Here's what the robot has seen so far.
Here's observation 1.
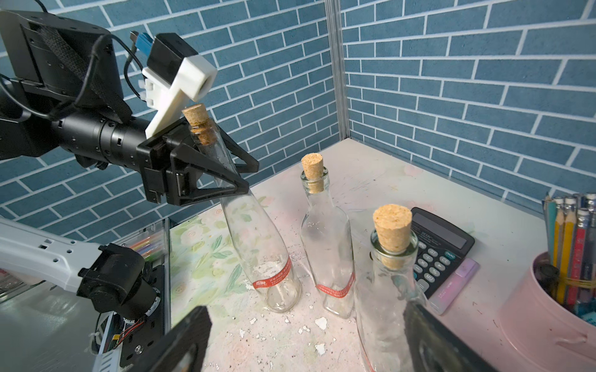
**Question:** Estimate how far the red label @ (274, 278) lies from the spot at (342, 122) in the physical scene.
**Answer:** 72.5 cm

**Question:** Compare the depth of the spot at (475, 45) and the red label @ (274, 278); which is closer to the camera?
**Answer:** the red label @ (274, 278)

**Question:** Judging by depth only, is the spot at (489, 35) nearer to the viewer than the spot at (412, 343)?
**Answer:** nope

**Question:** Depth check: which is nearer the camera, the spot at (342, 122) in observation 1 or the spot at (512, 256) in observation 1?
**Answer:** the spot at (512, 256) in observation 1

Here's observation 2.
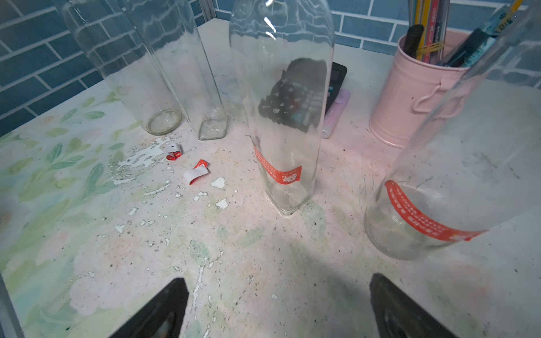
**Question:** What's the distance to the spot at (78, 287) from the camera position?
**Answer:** 22.4 cm

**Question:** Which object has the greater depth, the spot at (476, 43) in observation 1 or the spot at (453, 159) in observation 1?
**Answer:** the spot at (453, 159) in observation 1

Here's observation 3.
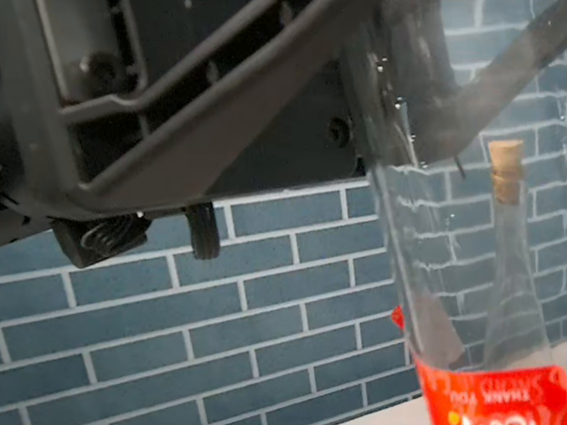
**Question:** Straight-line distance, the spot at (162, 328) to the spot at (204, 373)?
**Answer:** 7.0 cm

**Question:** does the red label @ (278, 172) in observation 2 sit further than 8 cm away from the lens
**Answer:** yep

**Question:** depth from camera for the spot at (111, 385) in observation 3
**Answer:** 69.8 cm

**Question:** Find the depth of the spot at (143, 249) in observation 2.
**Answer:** 24.1 cm

